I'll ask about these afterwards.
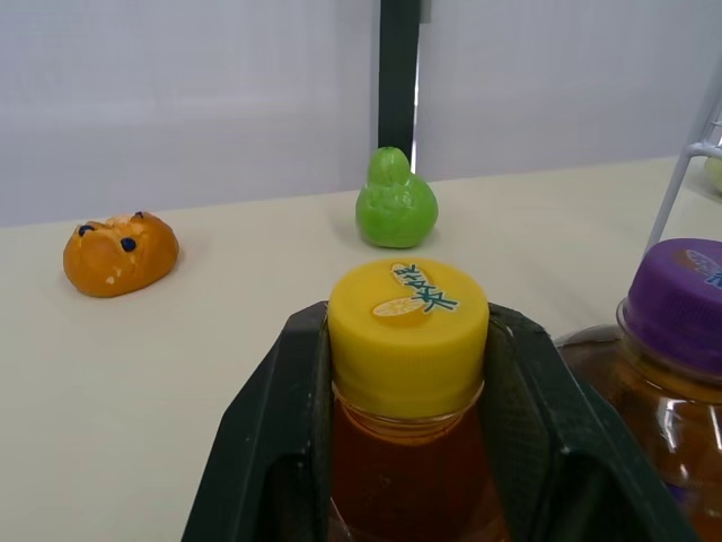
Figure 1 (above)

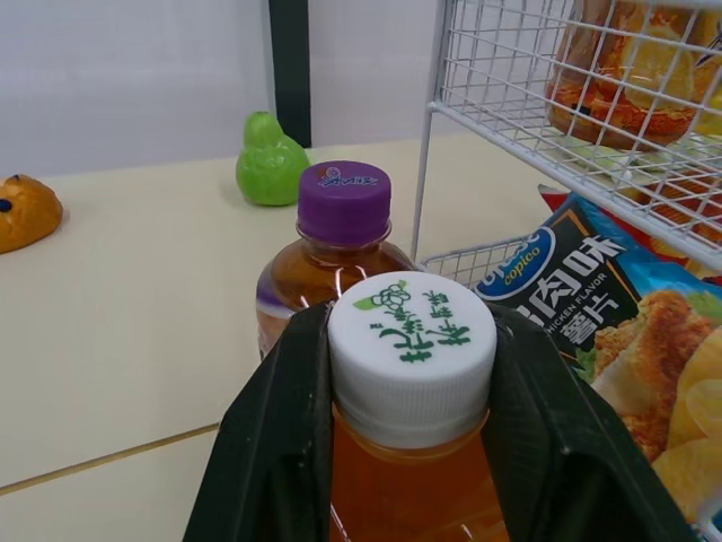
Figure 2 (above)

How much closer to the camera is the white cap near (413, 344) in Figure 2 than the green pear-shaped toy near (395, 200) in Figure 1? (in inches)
12.1
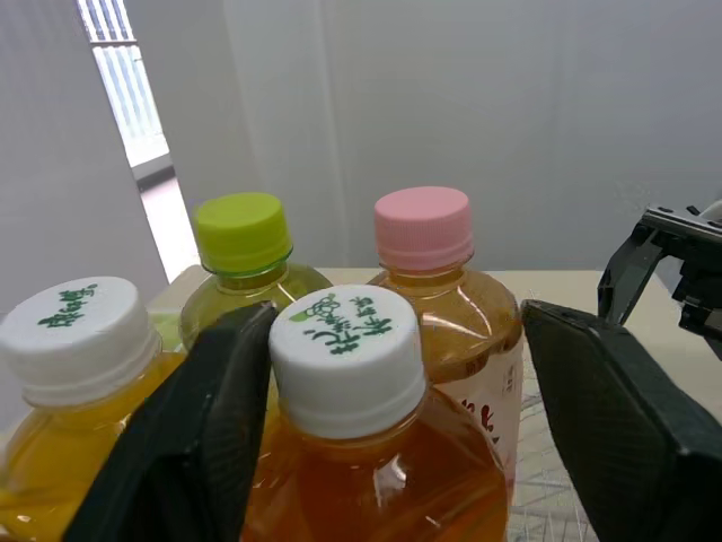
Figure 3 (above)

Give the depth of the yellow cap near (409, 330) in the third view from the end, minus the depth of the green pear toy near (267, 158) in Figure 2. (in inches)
-13.5
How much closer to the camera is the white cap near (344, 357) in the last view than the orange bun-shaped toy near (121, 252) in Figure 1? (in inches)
10.0
